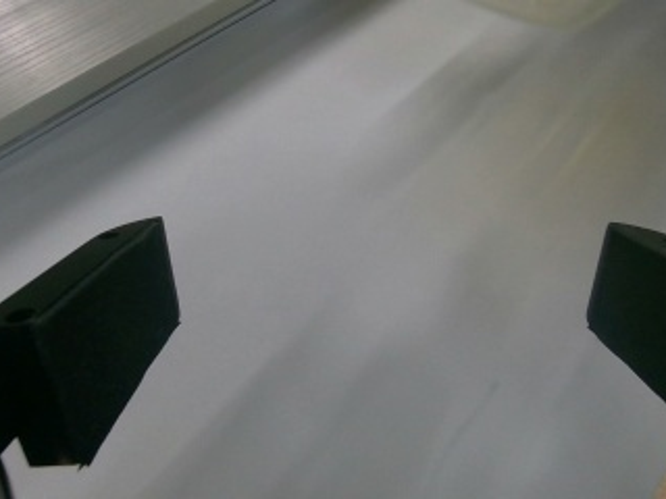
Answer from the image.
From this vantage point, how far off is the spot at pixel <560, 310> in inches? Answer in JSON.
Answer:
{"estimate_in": 5.5}
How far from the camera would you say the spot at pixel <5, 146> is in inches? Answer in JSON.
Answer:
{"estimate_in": 7.1}
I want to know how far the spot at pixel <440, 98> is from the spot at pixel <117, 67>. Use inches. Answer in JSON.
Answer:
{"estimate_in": 5.4}
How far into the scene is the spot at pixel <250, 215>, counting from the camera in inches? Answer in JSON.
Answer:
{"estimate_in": 6.5}
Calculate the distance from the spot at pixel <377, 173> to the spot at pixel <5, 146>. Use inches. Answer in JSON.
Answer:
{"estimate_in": 5.7}
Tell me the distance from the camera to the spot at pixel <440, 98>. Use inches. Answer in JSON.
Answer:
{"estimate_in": 7.6}
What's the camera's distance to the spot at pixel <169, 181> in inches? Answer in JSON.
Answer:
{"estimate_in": 6.9}
